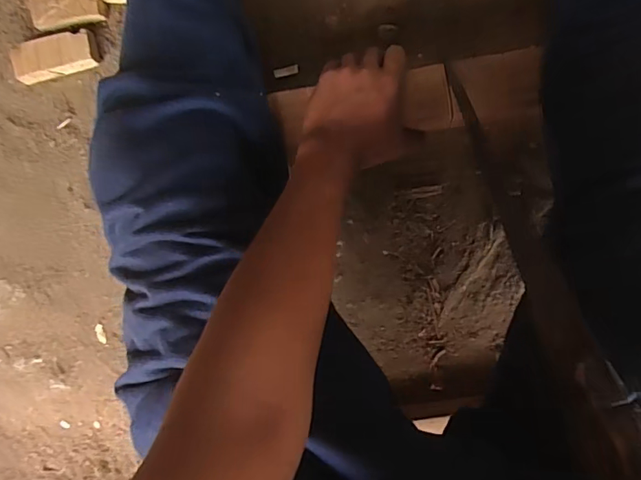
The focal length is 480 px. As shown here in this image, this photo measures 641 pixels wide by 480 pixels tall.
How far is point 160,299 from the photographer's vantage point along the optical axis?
13.43 inches

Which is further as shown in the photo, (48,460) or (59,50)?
(48,460)

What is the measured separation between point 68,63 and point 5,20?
0.129 meters

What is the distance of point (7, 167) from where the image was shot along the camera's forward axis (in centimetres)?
63.3

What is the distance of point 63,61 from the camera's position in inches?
23.24

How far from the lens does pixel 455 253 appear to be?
0.581 metres

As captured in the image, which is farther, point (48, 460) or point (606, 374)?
point (48, 460)

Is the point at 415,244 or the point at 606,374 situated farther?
the point at 415,244

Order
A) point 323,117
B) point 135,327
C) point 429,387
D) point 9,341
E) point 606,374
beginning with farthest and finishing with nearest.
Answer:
point 9,341 → point 429,387 → point 323,117 → point 135,327 → point 606,374

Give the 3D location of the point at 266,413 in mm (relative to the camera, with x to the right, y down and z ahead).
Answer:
(-23, 77, 214)

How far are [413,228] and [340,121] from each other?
221mm

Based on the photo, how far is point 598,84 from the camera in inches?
13.81

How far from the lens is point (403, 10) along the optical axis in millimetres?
571

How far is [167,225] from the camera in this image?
343mm

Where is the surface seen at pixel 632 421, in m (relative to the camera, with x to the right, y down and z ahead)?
(0.155, 0.090, 0.234)

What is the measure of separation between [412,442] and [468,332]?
223mm

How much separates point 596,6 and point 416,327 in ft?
1.233

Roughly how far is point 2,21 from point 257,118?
0.456 metres

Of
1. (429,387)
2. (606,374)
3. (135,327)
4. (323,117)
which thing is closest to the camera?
(606,374)

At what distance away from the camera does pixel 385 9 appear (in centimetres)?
57.2

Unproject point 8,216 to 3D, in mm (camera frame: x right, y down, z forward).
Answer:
(-402, -31, 632)

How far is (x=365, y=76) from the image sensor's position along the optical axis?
0.412 metres

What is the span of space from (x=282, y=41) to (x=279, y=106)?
177mm
